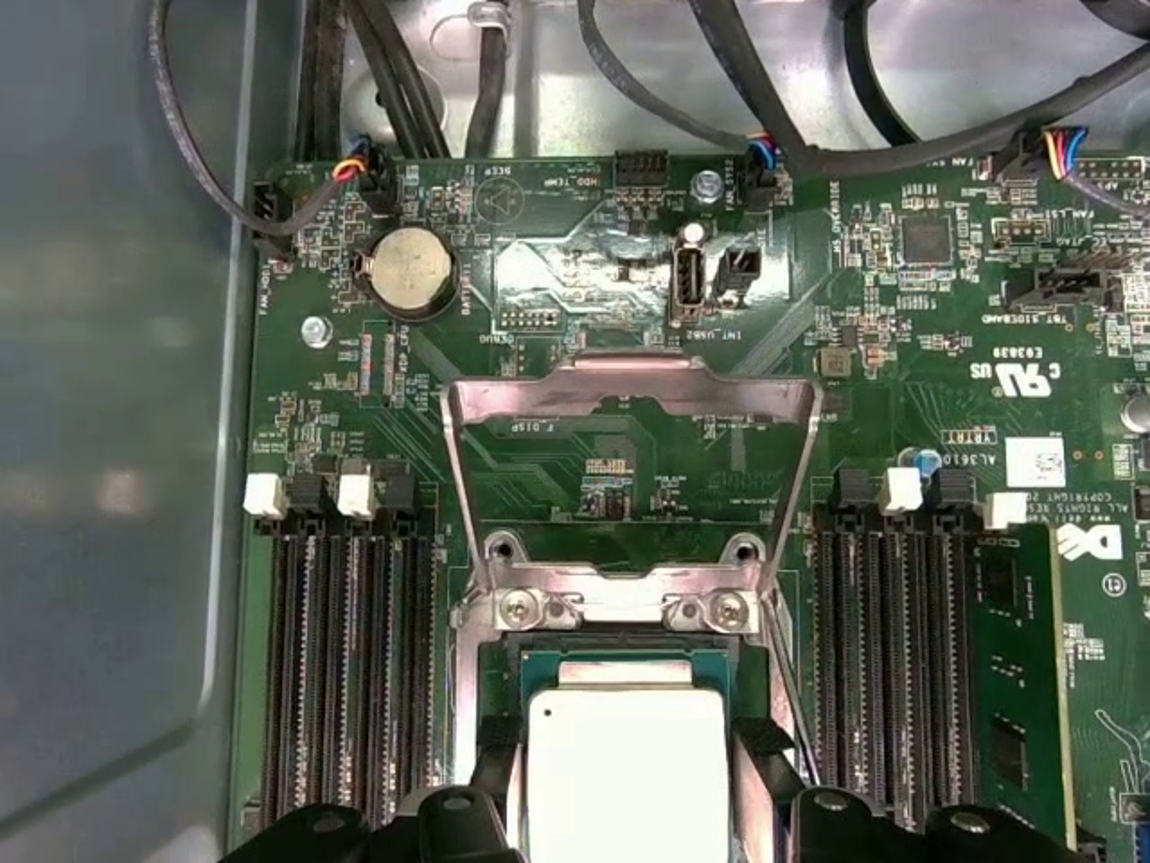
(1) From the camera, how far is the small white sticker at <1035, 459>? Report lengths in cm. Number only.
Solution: 16.2
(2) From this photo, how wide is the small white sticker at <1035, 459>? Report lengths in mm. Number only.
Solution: 13
